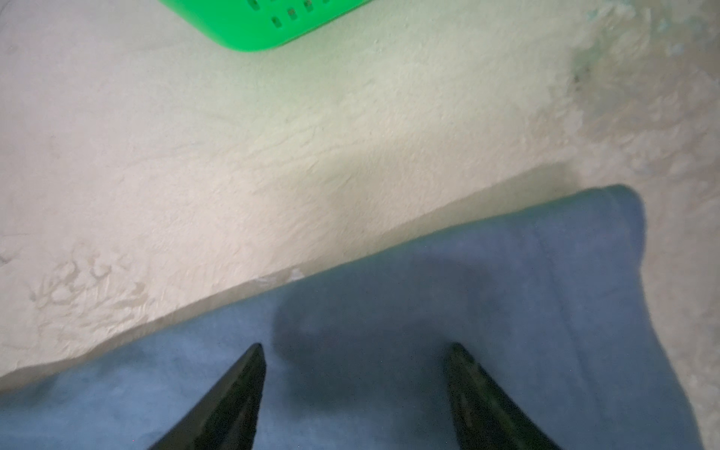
What up/down adjustment of the end effector, in its own frame, centers it on the green basket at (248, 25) in meters?
up: 0.108
Is the cloth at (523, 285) inside 0.04 m of the manipulator's finger tips?
no
Estimate how far from the lens the green basket is. Answer in meters. Just the number.
0.102
